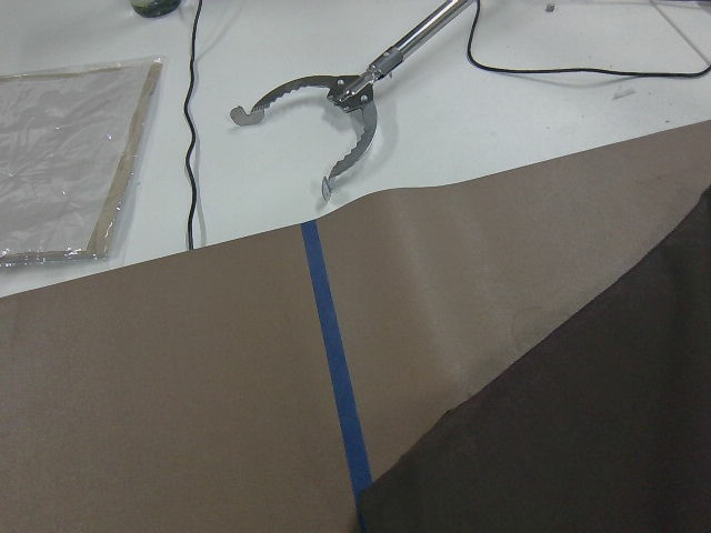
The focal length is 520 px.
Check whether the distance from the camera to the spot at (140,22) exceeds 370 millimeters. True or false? true
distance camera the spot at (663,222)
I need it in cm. around 29.8 centimeters
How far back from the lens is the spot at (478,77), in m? around 0.533 meters
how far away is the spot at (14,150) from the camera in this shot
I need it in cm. around 55.4 centimeters
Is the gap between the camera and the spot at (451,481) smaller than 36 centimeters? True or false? true
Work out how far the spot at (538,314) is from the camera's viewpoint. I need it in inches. around 11.0 inches
